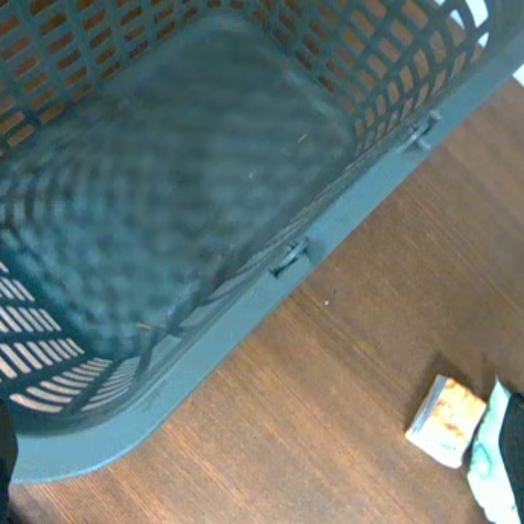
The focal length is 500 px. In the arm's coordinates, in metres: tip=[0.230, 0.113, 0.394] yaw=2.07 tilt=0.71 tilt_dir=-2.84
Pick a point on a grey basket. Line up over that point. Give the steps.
Grey basket: at (44, 273)
Spot straight below the gripper: (193, 382)
Gap right in the image ~ -0.142 m
Gap up in the image ~ 0.098 m
Image right, in the arm's axes = (cos(yaw), sin(yaw)) = (cos(2.07), sin(2.07)) = (-0.479, 0.878)
Image up, in the arm's axes = (-sin(yaw), cos(yaw)) = (-0.878, -0.479)
Move = gap right * image right + gap up * image up = -0.142 * (-0.479, 0.878) + 0.098 * (-0.878, -0.479) = (-0.018, -0.172) m
Goal = tip + move = (0.230, 0.113) + (-0.018, -0.172) = (0.212, -0.059) m
Length of the move = sqrt((-0.018)**2 + (-0.172)**2) = 0.173 m
Lined up before the move (within 0.02 m)? 0.173 >= 0.02, so no
